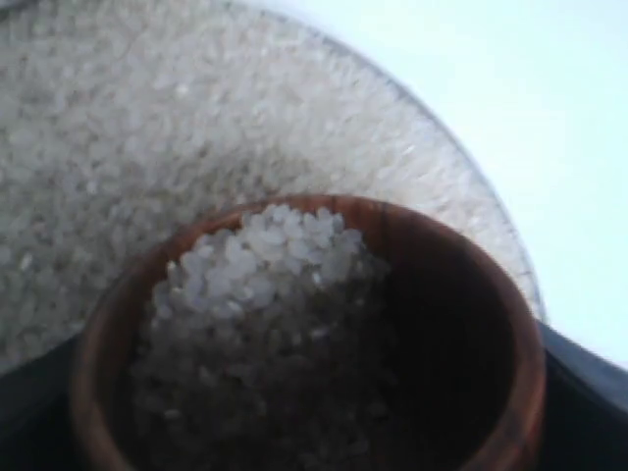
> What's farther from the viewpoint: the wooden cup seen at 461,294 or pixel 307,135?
Pixel 307,135.
